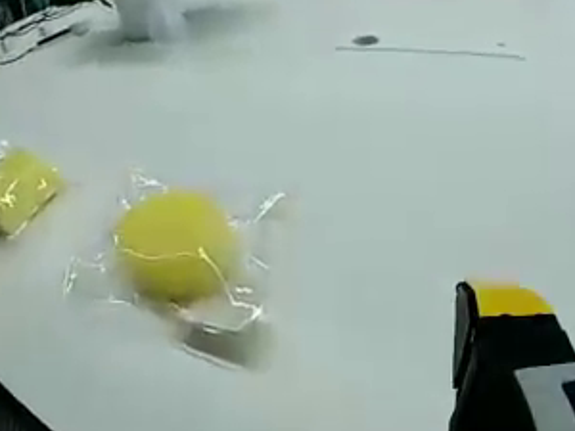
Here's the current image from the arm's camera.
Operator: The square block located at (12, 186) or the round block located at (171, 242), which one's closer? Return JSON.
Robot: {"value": "round block"}
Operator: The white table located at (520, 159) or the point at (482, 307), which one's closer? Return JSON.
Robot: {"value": "point at (482, 307)"}
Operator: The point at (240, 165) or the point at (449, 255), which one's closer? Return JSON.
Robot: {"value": "point at (449, 255)"}
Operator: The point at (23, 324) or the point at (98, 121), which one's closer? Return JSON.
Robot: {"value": "point at (23, 324)"}
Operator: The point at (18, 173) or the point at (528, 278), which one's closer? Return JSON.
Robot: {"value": "point at (528, 278)"}
